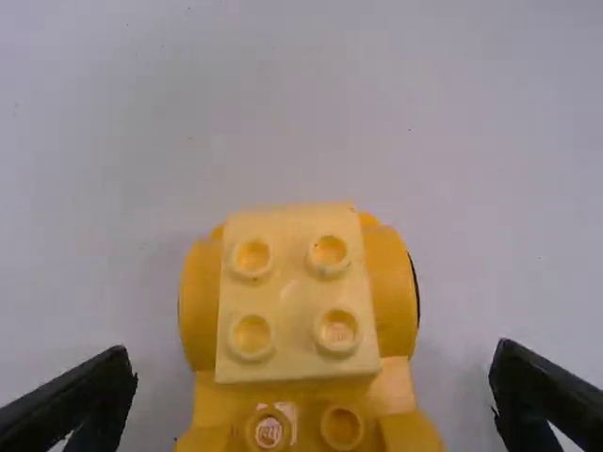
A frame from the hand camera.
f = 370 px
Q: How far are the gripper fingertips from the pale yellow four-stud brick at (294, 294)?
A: Around 2.7 cm.
